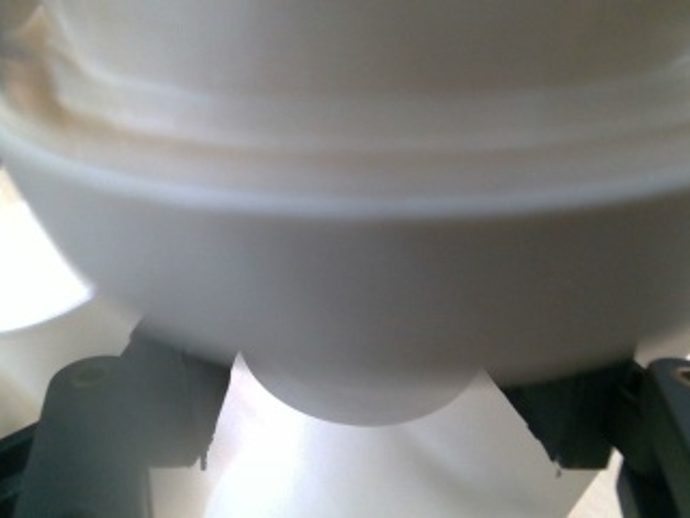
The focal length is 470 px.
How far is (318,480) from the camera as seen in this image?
18.7 centimetres

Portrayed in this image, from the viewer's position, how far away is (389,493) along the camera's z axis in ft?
0.602

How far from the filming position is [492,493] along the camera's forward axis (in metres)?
0.183

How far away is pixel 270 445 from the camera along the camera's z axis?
0.651 ft

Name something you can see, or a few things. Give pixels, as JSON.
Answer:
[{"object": "narrow cup", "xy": [356, 391]}, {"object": "dispenser", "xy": [367, 203]}]

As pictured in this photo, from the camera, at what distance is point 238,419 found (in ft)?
0.689

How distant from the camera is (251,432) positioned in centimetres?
20.4
